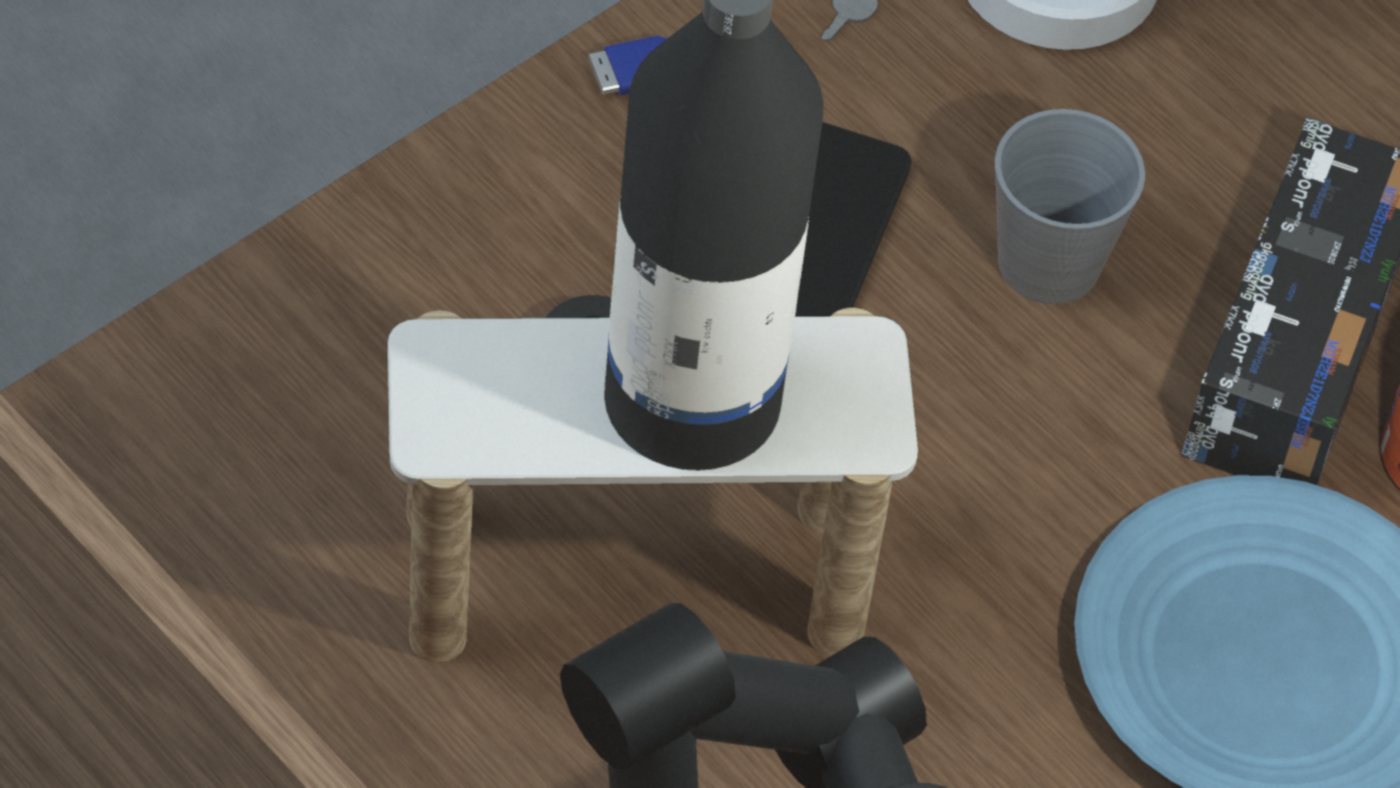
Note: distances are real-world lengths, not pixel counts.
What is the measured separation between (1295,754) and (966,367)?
28.8 centimetres

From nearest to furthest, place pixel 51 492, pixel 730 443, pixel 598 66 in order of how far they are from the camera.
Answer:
pixel 51 492
pixel 730 443
pixel 598 66

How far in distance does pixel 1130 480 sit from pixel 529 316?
1.108 ft

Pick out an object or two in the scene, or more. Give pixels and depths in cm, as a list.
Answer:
- bottle (711, 237): 197.2 cm
- plate (1249, 636): 228.3 cm

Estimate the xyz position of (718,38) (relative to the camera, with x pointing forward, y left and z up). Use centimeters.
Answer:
(190.4, -0.8, 15.5)

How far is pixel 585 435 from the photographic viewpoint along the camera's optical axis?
7.002 feet

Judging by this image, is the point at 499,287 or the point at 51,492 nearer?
the point at 51,492

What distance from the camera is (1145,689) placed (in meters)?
2.255

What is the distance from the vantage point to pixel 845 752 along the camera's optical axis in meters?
2.020

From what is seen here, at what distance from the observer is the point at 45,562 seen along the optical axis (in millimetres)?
2002

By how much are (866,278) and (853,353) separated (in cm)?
23.6

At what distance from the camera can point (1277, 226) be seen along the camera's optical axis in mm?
2355

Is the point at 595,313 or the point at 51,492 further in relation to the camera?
the point at 595,313

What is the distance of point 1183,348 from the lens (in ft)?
7.847

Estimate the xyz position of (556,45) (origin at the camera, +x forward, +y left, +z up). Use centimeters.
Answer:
(248.5, 8.2, 19.9)

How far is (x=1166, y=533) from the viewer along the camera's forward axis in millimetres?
2303

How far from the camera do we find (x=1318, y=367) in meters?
2.303

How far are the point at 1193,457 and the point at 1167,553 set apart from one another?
0.071 m
